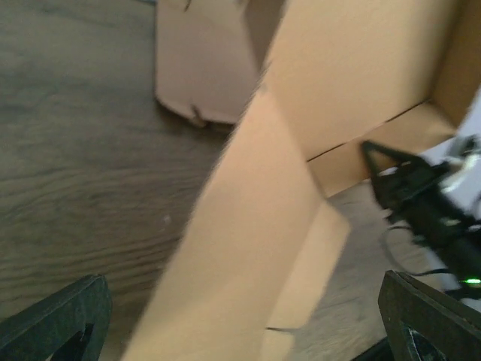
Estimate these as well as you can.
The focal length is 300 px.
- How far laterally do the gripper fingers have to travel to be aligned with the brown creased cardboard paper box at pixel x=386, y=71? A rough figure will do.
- I'd say 15 centimeters to the right.
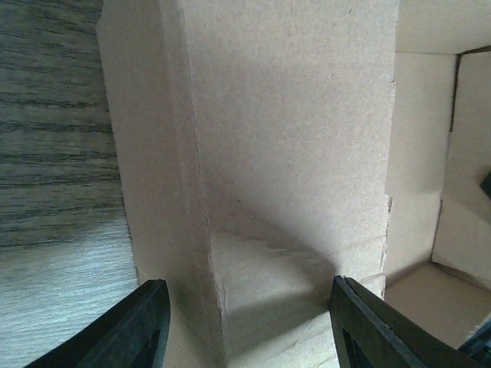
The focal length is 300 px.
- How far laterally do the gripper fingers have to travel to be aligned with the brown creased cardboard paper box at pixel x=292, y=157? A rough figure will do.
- I'd say 1 centimeter to the right.
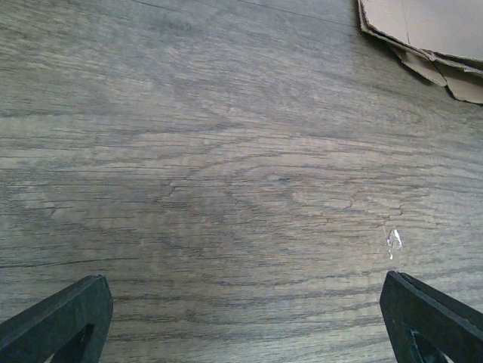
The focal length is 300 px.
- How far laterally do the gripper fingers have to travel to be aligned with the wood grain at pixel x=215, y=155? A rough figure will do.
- I'd say 2 centimeters to the left.
